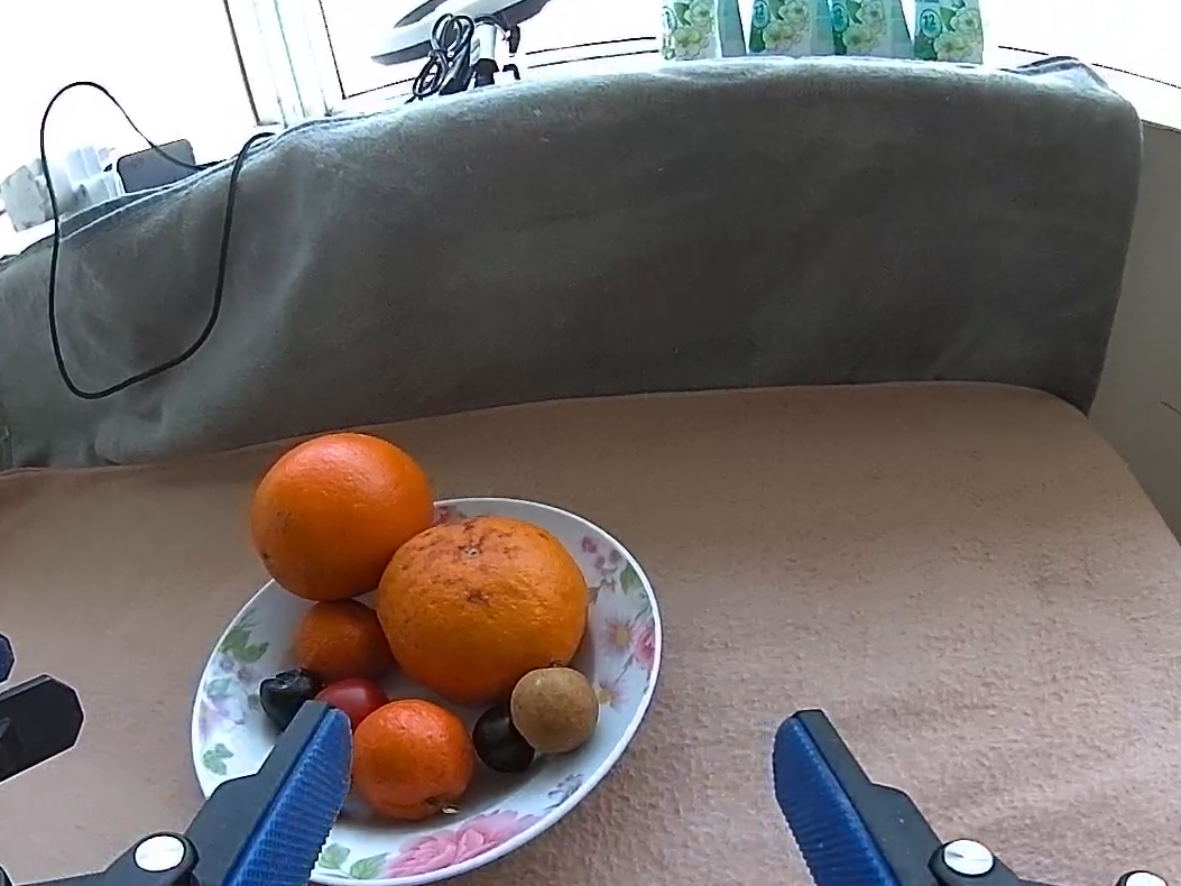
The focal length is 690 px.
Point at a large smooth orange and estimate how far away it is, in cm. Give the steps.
Pixel: (480, 603)
Opposite edges: (393, 651), (571, 556)
Size in pixels = √((571 - 393)² + (651 - 556)²) = 202 px
True size ≈ 6.8 cm
Depth = focal length · true size / size in pixels = 690 · 6.8 / 202 = 23.2 cm
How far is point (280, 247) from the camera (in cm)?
33.1
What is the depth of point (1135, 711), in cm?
18.1
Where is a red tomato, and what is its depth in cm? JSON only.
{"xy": [356, 690], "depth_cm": 23.1}
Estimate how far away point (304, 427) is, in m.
0.401
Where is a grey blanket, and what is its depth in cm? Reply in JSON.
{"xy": [722, 224], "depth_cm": 30.1}
